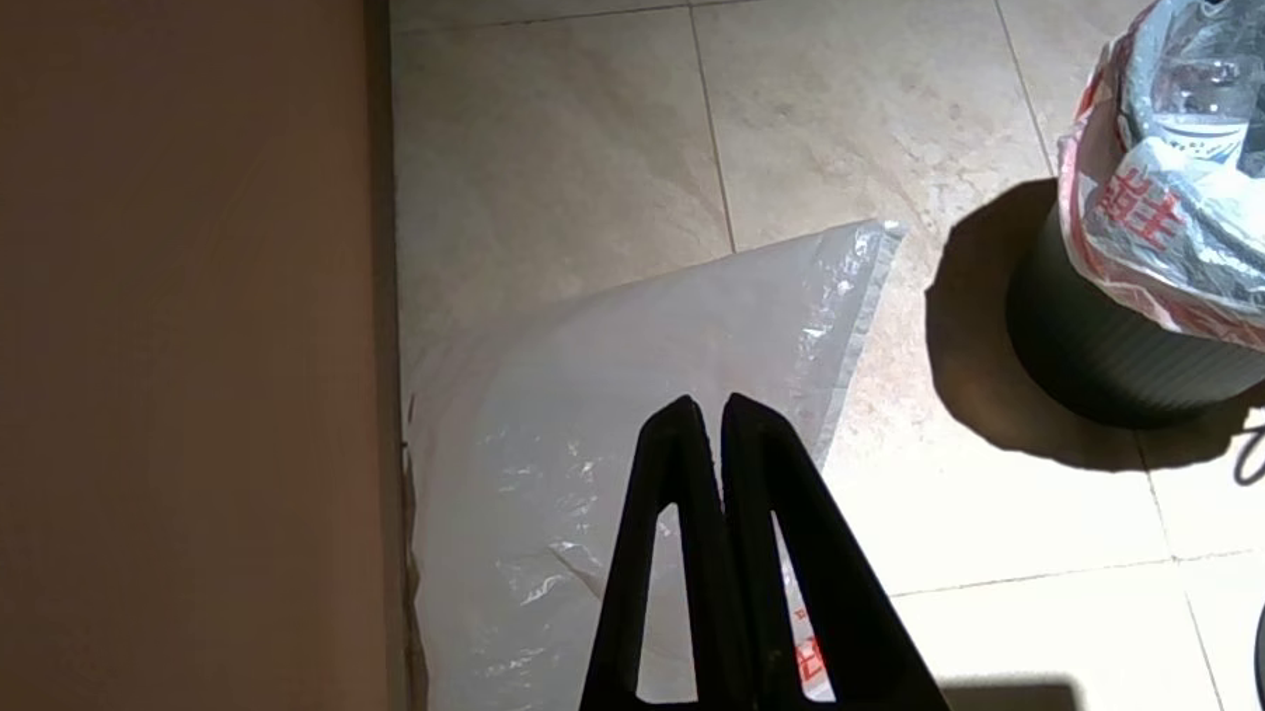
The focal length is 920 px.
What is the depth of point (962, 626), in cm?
71.1
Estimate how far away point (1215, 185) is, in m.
0.511
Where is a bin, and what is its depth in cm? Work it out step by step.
Location: (1104, 359)
Edge pixels: (1011, 277), (1218, 404)
Span in the image = √((1218 − 1011)² + (404 − 277)²) = 243 px
Real span ≈ 18.5 cm
Distance = focal length × real span ÷ span in the image = 920 × 18.5 ÷ 243 = 70.0 cm
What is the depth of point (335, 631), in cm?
49.6
